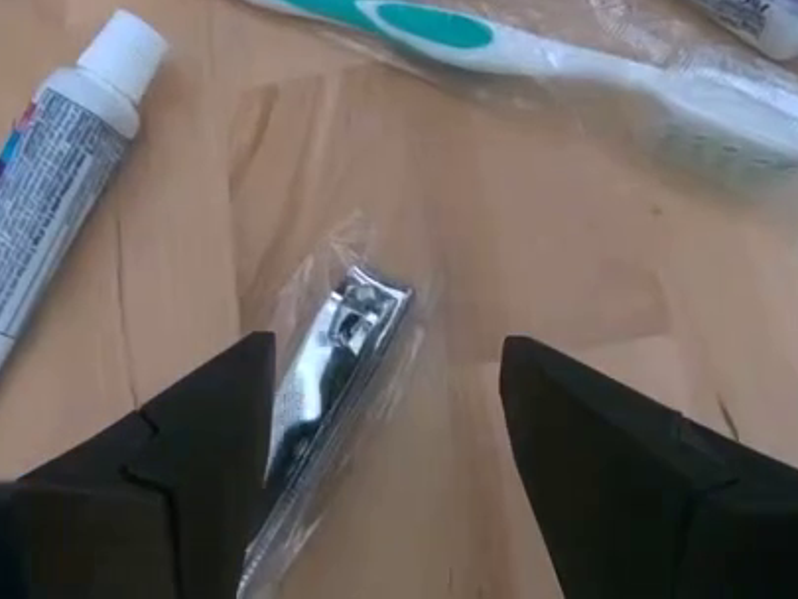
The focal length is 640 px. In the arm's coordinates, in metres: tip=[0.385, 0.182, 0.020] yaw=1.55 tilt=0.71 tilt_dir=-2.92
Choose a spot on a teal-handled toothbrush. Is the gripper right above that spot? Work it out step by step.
Teal-handled toothbrush: pixel (755, 133)
Where the gripper would land: (420, 380)
Error right in the image ≈ 0.068 m
Error up in the image ≈ 0.042 m
Image right, in the arm's axes = (cos(yaw), sin(yaw)) = (cos(1.55), sin(1.55)) = (0.021, 1.000)
Image up, in the arm's axes = (-sin(yaw), cos(yaw)) = (-1.000, 0.021)
Move = error right × image right + error up × image up = 0.068 × (0.021, 1.000) + 0.042 × (-1.000, 0.021) = (-0.041, 0.069) m
New position = tip + move = (0.385, 0.182) + (-0.041, 0.069) = (0.344, 0.251) m
Length of the move = √((-0.041)² + 0.069²) = 0.080 m
Lined up (within 0.02 m)? 0.080 ≥ 0.02, so no
